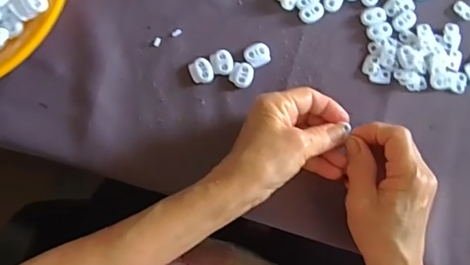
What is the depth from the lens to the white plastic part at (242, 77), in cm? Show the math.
Edge pixels: (248, 63), (236, 86)
Physical span parallel to the image plane ≈ 2.3 cm
Span in pixels = √((248 - 236)² + (86 - 63)²) = 26 px
Focal length ≈ 450 px
Depth = focal length · physical span / span in pixels = 450 · 2.3 / 26 = 39.8 cm
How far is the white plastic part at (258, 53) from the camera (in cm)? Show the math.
Edge pixels: (245, 61), (269, 49)
Physical span parallel to the image plane ≈ 2.4 cm
Span in pixels = √((269 - 245)² + (61 - 49)²) = 27 px
Depth = focal length · physical span / span in pixels = 450 · 2.4 / 27 = 40.0 cm
